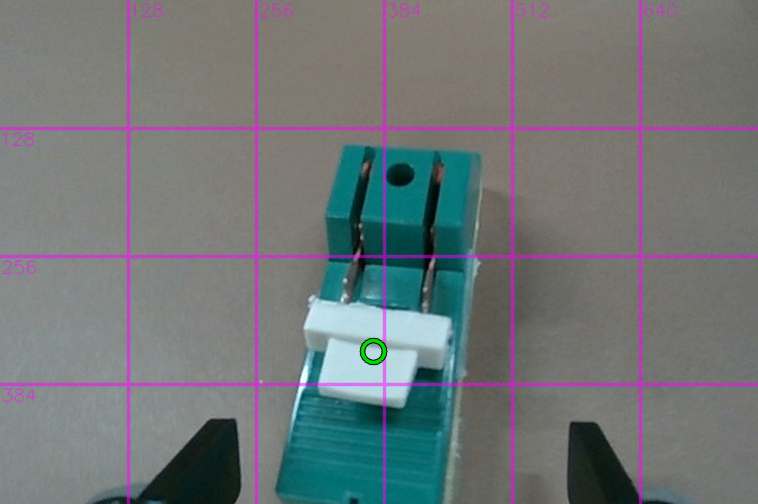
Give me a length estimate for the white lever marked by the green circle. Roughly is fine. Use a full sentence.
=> Tip to tip, the white lever marked by the green circle measures about 2 centimeters.
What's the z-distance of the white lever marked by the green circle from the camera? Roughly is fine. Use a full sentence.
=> The z-distance from the camera to the white lever marked by the green circle is 15 centimeters.
